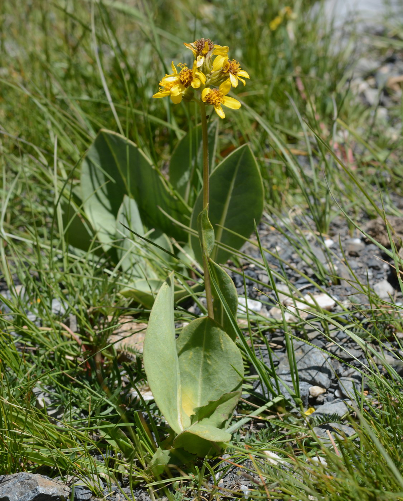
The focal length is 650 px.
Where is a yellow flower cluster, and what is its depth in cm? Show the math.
Pixel: (204, 77)
Endpoints: (159, 85), (244, 71)
Size in the image = sqrt((244 - 159)**2 + (85 - 71)**2) = 86 px
True size ~ 4.9 cm
Depth = focal length * true size / size in the image = 650 * 4.9 / 86 = 37.0 cm
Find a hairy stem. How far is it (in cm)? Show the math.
Pixel: (205, 206)
Endpoints: (202, 102), (208, 315)
Size in the image = sqrt((208 - 202)**2 + (315 - 102)**2) = 213 px
True size ~ 12.4 cm
Depth = focal length * true size / size in the image = 650 * 12.4 / 213 = 37.8 cm
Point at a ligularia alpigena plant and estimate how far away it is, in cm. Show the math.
Pixel: (209, 339)
Endpoints: (188, 456), (209, 41)
Size in the image = sqrt((209 - 188)**2 + (456 - 41)**2) = 416 px
True size ~ 24.7 cm
Depth = focal length * true size / size in the image = 650 * 24.7 / 416 = 38.6 cm
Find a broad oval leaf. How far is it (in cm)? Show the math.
Pixel: (164, 358)
Endpoints: (167, 278), (176, 432)
Size in the image = sqrt((176 - 167)**2 + (432 - 278)**2) = 154 px
True size ~ 9.0 cm
Depth = focal length * true size / size in the image = 650 * 9.0 / 154 = 38.0 cm
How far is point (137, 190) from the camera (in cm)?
53.9
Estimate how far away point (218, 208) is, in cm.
47.5
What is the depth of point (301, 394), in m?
0.427
